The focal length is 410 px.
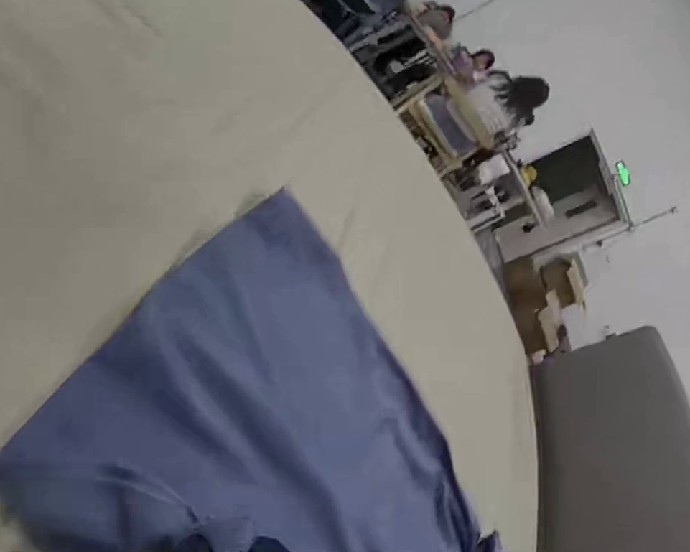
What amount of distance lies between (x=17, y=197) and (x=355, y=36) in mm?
3318

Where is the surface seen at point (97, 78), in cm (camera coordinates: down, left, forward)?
(-17.3, 18.3, 26.9)

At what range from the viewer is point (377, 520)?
315mm

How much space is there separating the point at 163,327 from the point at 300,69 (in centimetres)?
59.3

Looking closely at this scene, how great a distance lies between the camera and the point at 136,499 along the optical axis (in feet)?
0.525

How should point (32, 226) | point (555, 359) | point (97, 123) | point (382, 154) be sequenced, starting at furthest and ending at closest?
point (555, 359)
point (382, 154)
point (97, 123)
point (32, 226)

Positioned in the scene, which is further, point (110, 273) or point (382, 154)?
point (382, 154)

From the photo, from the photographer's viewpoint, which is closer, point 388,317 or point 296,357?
point 296,357

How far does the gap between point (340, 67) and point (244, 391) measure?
885 millimetres

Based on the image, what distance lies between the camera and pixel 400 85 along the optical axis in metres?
4.227

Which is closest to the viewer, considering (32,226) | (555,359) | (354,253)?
(32,226)

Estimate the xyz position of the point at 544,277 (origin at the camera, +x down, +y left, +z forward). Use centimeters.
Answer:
(-10.8, -304.8, 590.8)

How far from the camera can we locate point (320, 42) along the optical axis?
905 mm

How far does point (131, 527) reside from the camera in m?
0.150

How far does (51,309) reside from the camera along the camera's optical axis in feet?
0.558

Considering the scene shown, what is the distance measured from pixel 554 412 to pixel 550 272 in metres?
5.294

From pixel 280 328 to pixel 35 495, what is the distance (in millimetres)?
215

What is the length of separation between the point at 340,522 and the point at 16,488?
23.2 centimetres

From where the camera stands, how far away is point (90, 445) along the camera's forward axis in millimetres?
156

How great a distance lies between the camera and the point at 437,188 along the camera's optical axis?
3.772 ft

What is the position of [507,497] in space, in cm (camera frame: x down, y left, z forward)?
(40.7, -35.0, 70.4)

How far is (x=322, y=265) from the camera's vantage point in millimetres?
395

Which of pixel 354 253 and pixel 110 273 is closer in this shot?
pixel 110 273
